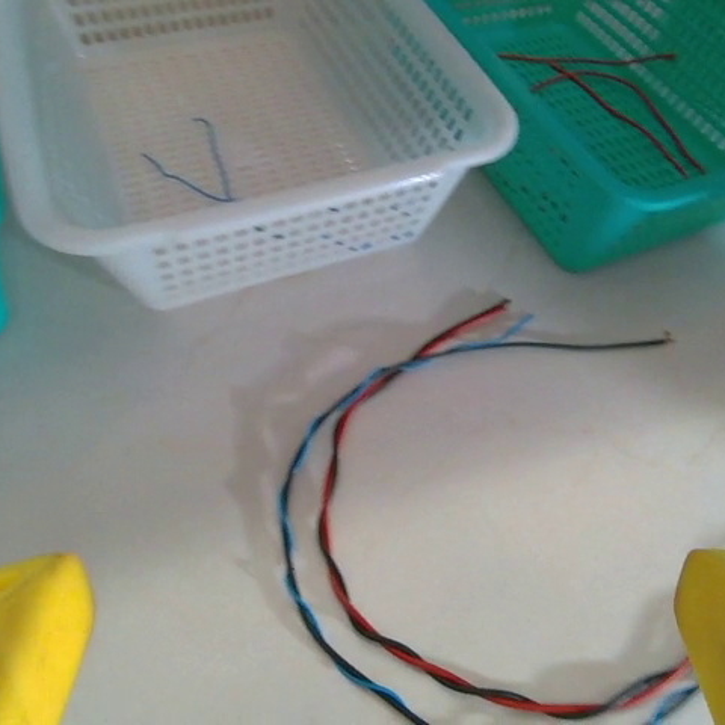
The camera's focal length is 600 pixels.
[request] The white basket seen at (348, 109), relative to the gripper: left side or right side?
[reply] left
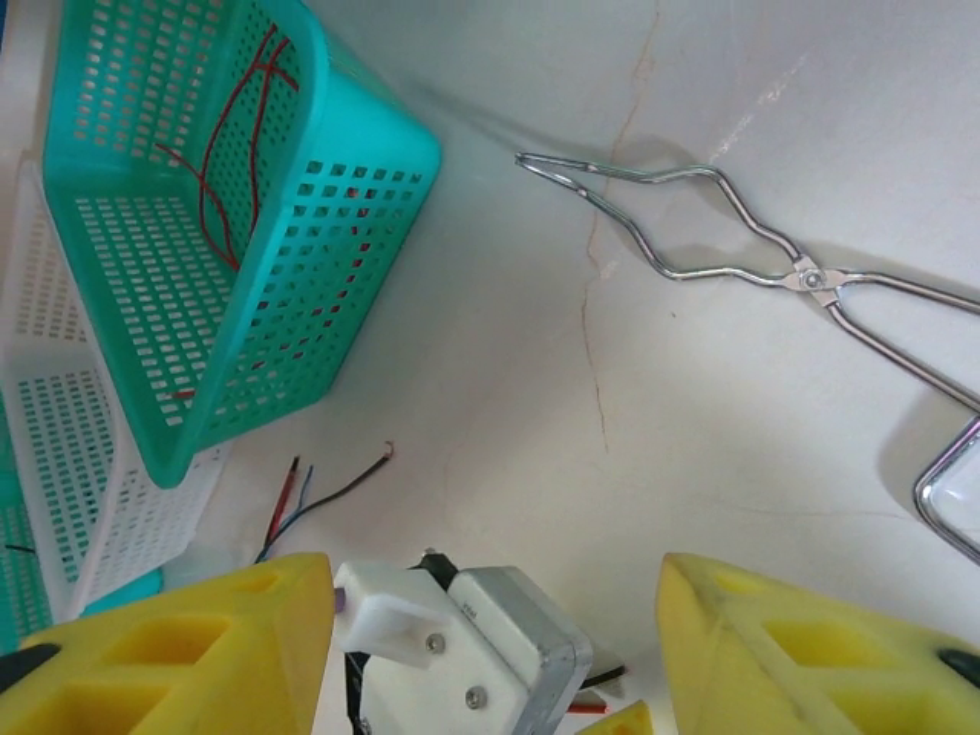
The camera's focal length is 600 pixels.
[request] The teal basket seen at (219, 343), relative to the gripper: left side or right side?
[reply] left
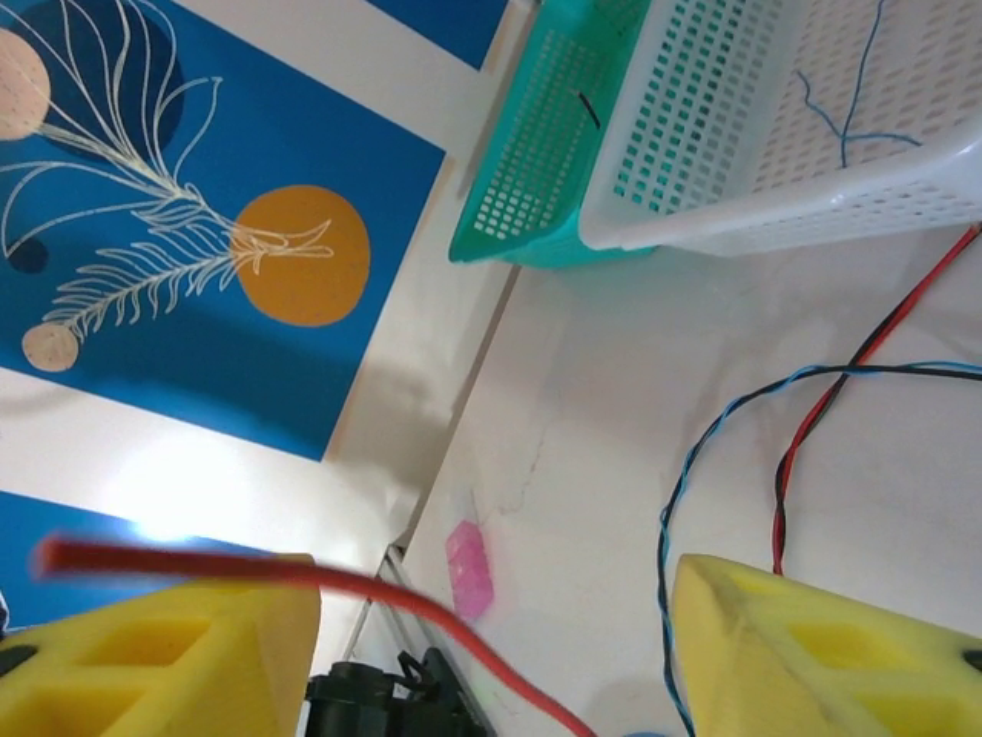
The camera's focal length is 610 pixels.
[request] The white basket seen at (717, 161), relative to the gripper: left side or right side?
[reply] right
